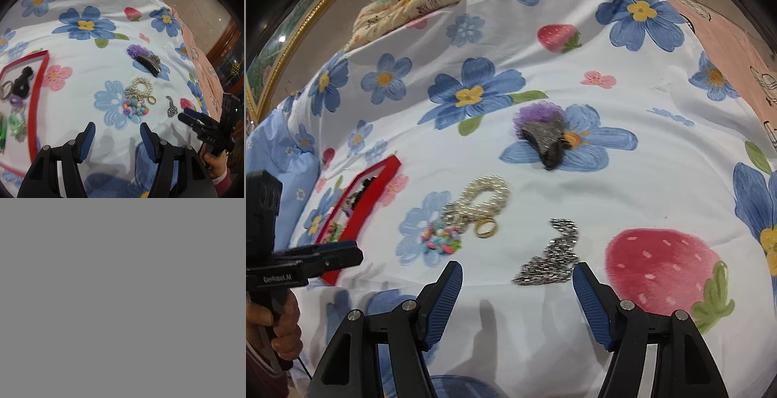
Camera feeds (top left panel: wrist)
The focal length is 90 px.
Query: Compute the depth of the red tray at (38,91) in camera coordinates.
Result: 5.6 in
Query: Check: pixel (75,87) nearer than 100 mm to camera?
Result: No
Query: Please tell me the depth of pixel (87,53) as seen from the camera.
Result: 9.1 in
